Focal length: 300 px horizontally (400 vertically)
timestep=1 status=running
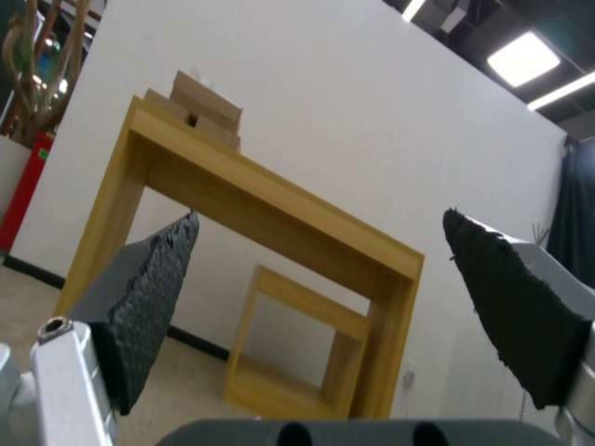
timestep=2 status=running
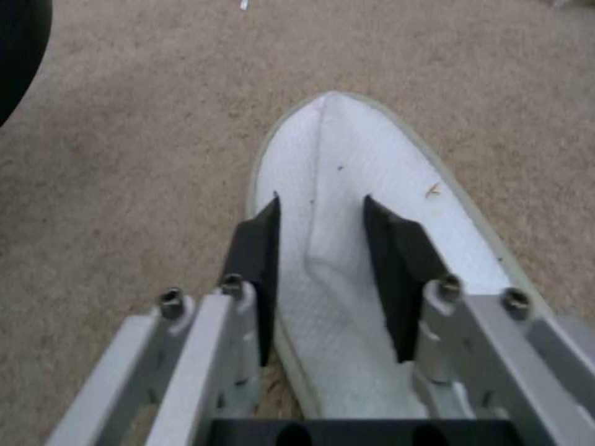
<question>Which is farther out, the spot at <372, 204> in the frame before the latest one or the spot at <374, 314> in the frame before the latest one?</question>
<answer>My answer is the spot at <372, 204> in the frame before the latest one.</answer>
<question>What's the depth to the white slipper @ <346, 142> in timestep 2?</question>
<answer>The camera is 0.6 feet from the white slipper @ <346, 142> in timestep 2.</answer>
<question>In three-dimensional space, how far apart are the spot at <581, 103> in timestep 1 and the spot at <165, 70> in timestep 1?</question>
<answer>roughly 19.7 feet</answer>
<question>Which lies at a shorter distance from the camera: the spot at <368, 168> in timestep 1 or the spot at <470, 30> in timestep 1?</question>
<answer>The spot at <368, 168> in timestep 1 is closer to the camera.</answer>
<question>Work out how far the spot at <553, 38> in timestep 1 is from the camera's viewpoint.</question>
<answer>That's 13.1 feet.</answer>
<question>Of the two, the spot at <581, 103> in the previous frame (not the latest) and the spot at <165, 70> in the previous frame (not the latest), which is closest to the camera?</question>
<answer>Pretty sure it's the spot at <165, 70> in the previous frame (not the latest).</answer>
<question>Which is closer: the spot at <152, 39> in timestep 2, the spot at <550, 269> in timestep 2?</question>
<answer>Should be the spot at <550, 269> in timestep 2.</answer>
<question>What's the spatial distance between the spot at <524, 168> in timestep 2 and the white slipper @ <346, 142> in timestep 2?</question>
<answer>About 0.4 feet.</answer>
